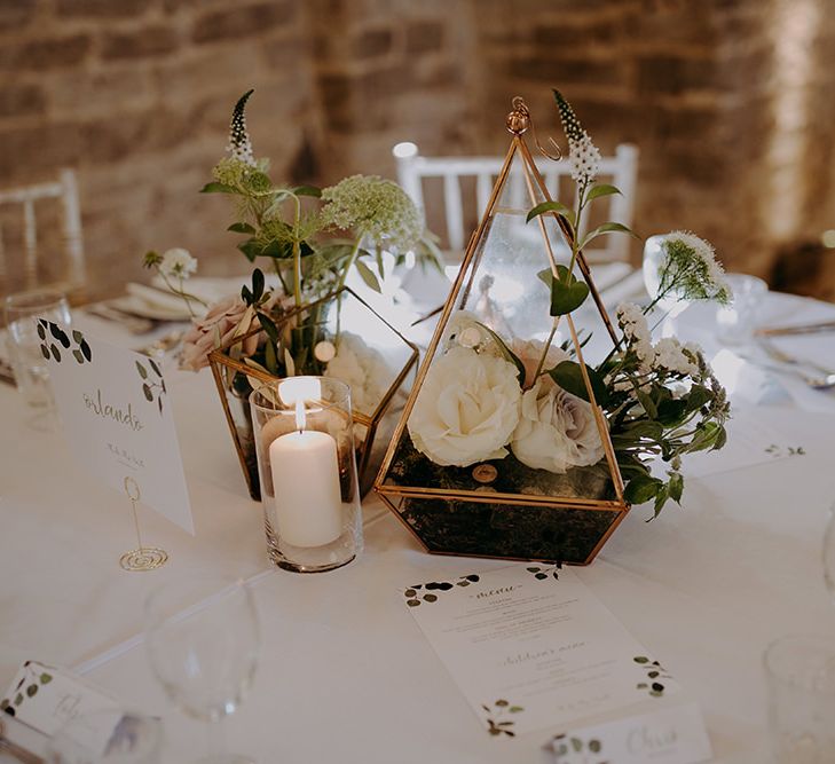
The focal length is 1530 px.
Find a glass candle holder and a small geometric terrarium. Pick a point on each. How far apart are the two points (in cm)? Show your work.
Glass candle holder: at (307, 473), depth ≈ 117.7 cm
Small geometric terrarium: at (512, 395), depth ≈ 113.4 cm
Difference in the image plane ≈ 16.6 cm
Depth difference = 117.7 - 113.4 = 4.3 cm
Distance = sqrt(difference in the image plane^2 + depth difference^2) = sqrt(16.6^2 + 4.3^2) = 17.1 cm
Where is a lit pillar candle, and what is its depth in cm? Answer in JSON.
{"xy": [306, 478], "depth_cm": 117.6}
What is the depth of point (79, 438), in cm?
125.9
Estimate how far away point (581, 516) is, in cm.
116.5
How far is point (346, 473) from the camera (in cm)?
120.9
